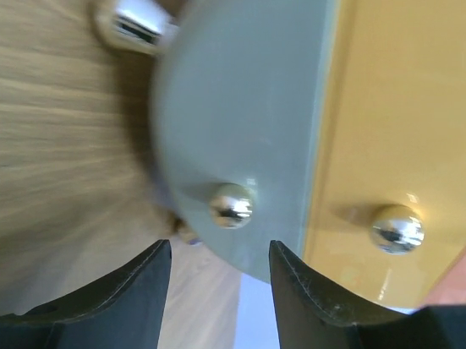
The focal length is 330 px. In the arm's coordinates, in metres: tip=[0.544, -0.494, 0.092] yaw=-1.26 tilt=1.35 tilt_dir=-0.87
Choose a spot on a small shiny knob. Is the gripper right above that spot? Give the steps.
Small shiny knob: pixel (231, 205)
Spot straight below the gripper: (100, 231)
Offset right in the picture ≈ 0.020 m
Offset up in the picture ≈ 0.011 m
Picture right, in the arm's axes = (cos(yaw), sin(yaw)) = (cos(-1.26), sin(-1.26)) = (0.306, -0.952)
Picture up, in the arm's axes = (-sin(yaw), cos(yaw)) = (0.952, 0.306)
Move = offset right × picture right + offset up × picture up = 0.020 × (0.306, -0.952) + 0.011 × (0.952, 0.306) = (0.017, -0.016) m
Target = tip + move = (0.544, -0.494) + (0.017, -0.016) = (0.561, -0.510) m
Length of the move = √(0.017² + (-0.016)²) = 0.023 m
Lined up (within 0.02 m)? 0.023 ≥ 0.02, so no
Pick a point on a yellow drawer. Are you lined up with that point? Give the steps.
Yellow drawer: pixel (408, 127)
Spot straight below the gripper: (100, 231)
Offset right in the picture ≈ 0.019 m
Offset up in the picture ≈ 0.055 m
Picture right, in the arm's axes = (cos(yaw), sin(yaw)) = (cos(-1.26), sin(-1.26)) = (0.306, -0.952)
Picture up, in the arm's axes = (-sin(yaw), cos(yaw)) = (0.952, 0.306)
Move = offset right × picture right + offset up × picture up = 0.019 × (0.306, -0.952) + 0.055 × (0.952, 0.306) = (0.058, -0.001) m
Target = tip + move = (0.544, -0.494) + (0.058, -0.001) = (0.602, -0.495) m
Length of the move = √(0.058² + (-0.001)²) = 0.058 m
Lined up (within 0.02 m)? 0.058 ≥ 0.02, so no
